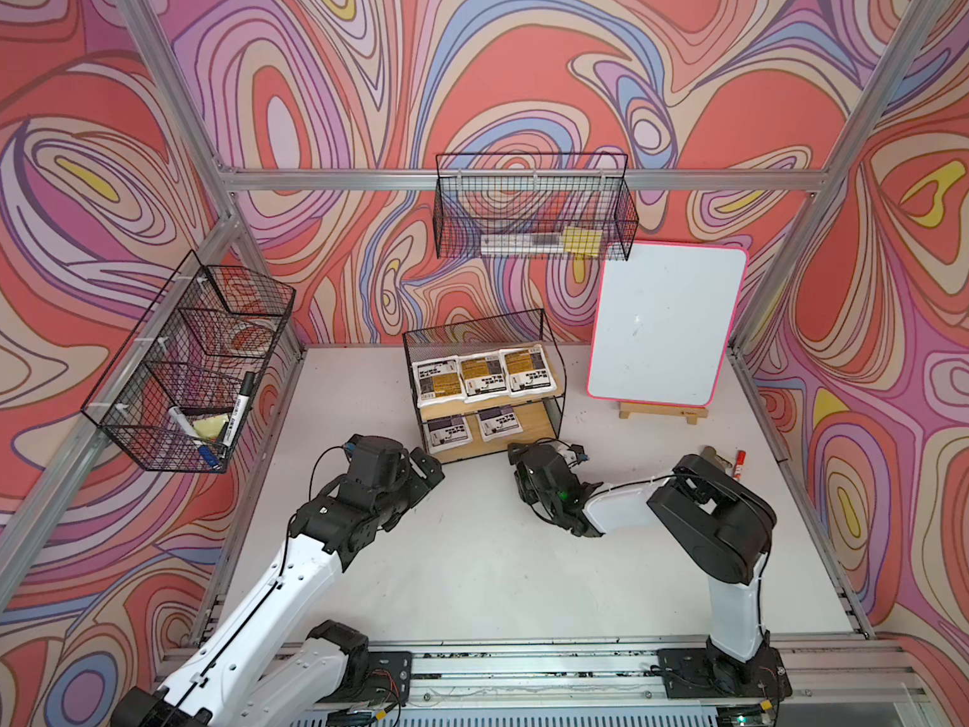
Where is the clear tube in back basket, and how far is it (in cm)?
(500, 243), 83.1 cm
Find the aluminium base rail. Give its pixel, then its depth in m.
(413, 695), 0.738 m
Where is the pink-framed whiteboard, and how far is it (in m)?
(666, 314), 0.954 m
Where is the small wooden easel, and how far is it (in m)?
(691, 413), 1.030 m
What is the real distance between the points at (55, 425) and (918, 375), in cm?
123.7
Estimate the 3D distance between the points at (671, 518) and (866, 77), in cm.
85.0
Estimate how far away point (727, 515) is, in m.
0.532
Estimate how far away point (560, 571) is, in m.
0.862
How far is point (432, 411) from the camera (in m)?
0.891
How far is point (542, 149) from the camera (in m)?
0.898
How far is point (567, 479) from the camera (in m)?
0.765
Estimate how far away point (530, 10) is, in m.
0.746
